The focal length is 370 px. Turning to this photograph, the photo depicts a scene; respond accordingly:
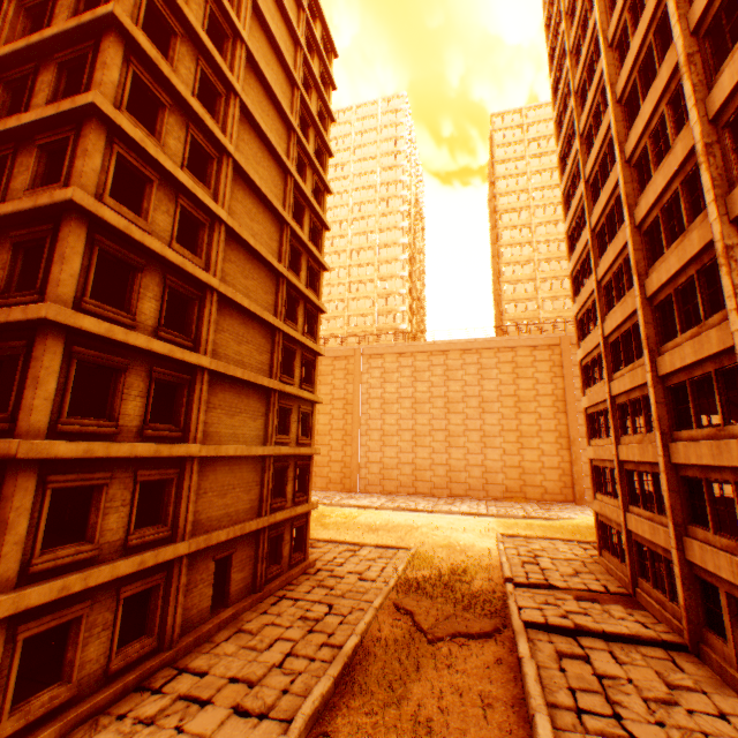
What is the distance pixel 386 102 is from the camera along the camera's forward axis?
68750 millimetres

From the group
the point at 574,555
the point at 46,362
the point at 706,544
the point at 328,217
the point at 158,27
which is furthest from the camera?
the point at 328,217

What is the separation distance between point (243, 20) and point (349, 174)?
177ft

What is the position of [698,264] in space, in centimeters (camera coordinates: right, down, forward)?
(966, -306, 1083)

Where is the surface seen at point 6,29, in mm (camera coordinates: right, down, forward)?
(-12078, -11310, 12289)

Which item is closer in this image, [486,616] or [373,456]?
[486,616]

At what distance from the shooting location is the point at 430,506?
34.9 meters

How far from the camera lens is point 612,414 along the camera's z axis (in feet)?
58.6

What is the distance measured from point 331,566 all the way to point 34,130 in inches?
860

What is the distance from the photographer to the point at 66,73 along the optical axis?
11188mm

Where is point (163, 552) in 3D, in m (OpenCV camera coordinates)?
(-6.23, 5.56, 11.16)

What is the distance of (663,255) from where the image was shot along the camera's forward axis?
1276cm

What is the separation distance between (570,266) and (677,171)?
43.6ft

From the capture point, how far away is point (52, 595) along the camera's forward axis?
8266 mm

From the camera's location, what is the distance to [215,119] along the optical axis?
49.4 ft

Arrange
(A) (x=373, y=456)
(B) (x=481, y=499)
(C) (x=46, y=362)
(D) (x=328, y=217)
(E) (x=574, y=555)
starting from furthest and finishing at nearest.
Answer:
(D) (x=328, y=217), (A) (x=373, y=456), (B) (x=481, y=499), (E) (x=574, y=555), (C) (x=46, y=362)

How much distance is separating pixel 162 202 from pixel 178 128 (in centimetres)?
307

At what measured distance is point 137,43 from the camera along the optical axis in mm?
11070

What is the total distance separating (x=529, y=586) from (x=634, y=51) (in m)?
22.7

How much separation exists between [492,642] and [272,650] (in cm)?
741

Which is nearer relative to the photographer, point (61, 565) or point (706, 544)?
point (61, 565)

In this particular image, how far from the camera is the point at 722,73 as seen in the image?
31.1ft

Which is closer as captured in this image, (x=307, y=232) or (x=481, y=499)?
(x=307, y=232)
